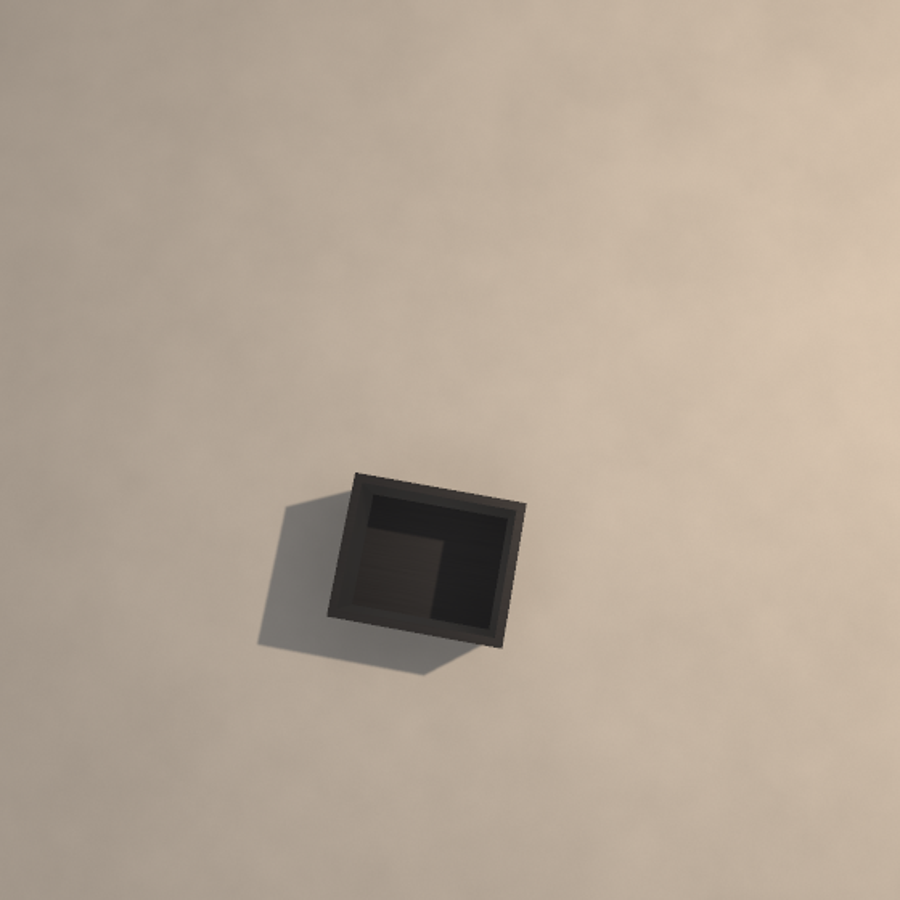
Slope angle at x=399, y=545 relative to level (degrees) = 0
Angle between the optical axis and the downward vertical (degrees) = 8
